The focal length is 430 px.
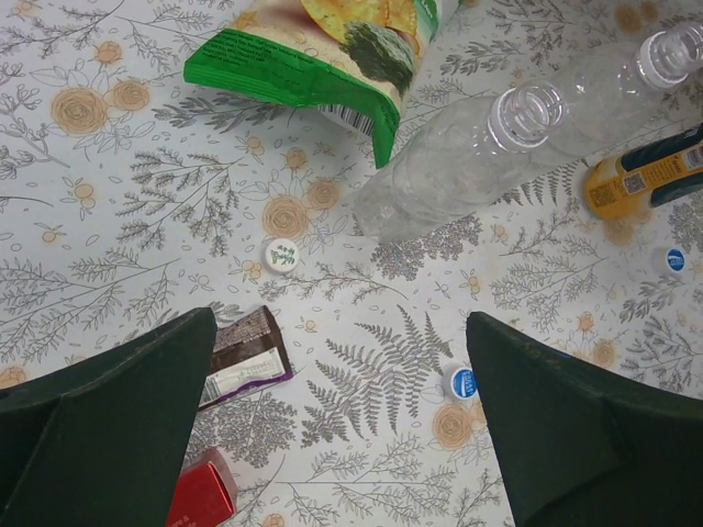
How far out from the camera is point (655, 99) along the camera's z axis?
0.852ft

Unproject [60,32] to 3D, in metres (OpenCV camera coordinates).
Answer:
(-0.226, -0.189, 0.342)

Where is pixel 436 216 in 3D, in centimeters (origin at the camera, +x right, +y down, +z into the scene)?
(6.2, -3.3, 28.3)

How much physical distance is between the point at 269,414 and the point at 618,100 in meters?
0.33

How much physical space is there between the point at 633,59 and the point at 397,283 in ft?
0.76

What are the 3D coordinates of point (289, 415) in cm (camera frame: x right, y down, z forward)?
(-4.3, 12.0, 35.0)

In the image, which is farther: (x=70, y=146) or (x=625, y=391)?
(x=70, y=146)

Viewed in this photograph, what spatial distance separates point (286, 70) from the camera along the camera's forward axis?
29.9 cm

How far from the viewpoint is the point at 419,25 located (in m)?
0.31

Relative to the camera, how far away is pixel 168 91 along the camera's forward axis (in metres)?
0.36

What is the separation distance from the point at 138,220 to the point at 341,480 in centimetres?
26.7

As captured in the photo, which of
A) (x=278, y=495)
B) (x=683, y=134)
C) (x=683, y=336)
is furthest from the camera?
(x=683, y=336)

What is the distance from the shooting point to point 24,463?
0.217 ft

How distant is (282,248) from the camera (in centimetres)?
35.5

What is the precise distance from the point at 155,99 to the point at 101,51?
57mm

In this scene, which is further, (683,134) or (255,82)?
(683,134)

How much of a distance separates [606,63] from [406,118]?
7.33 inches

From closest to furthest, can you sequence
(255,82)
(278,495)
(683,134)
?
(255,82)
(278,495)
(683,134)

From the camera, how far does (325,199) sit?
383mm

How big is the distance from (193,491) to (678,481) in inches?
11.37

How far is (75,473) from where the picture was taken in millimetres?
77

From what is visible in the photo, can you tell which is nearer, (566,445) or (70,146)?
(566,445)

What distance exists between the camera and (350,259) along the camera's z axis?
0.38 meters
